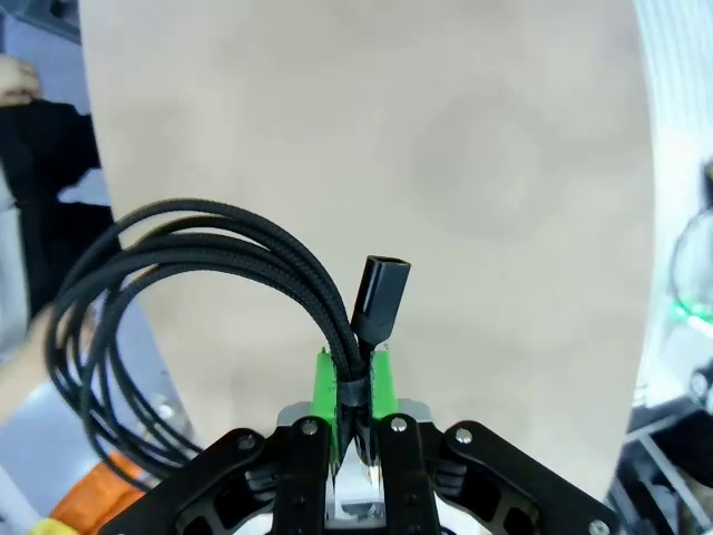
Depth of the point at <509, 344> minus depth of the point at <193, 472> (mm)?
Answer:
Approximately 336 millimeters.
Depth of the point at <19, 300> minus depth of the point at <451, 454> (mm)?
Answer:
Approximately 305 millimeters.
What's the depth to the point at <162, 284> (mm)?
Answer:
Approximately 410 millimeters.
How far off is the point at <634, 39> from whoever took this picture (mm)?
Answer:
About 303 millimeters from the camera.
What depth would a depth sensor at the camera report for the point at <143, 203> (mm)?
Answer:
It's 380 millimeters away.
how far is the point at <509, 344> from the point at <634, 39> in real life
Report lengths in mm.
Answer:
It comes to 372 millimeters.
